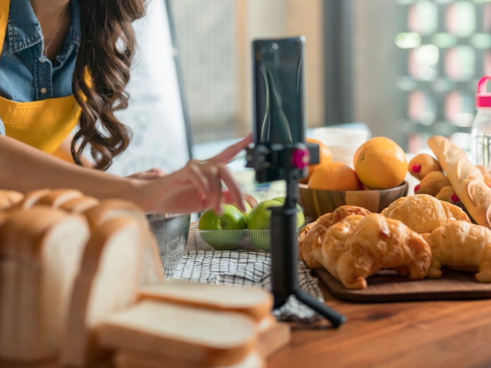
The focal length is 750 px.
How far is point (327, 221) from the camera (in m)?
1.270
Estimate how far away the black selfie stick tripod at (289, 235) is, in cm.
100.6
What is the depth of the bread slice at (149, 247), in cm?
94.9
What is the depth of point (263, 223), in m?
1.332
